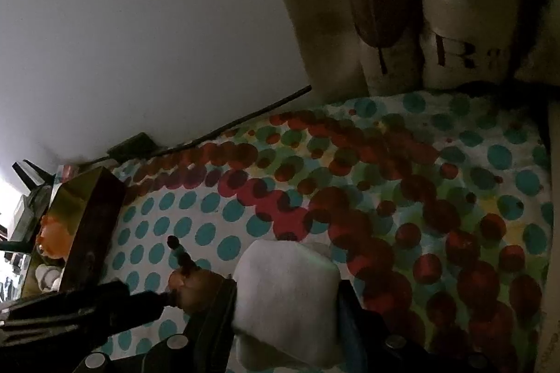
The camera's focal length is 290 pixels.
the white soft block seen at column 287, row 285 grip opening: 3.9 cm
the white soft block seen at column 287, row 285 camera range: 10.8 cm
